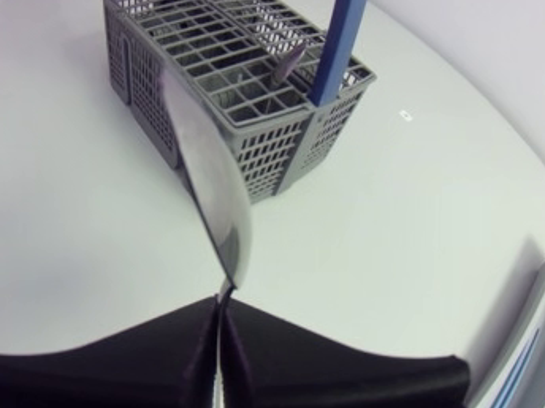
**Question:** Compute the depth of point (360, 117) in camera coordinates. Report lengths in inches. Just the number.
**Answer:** 17.0

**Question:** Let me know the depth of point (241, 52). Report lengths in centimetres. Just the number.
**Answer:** 24.6

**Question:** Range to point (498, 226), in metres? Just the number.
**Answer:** 0.404

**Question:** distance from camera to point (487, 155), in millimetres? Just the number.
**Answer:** 477

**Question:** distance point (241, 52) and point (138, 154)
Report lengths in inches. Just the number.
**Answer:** 5.6

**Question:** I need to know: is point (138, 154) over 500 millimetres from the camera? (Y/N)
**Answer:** N.

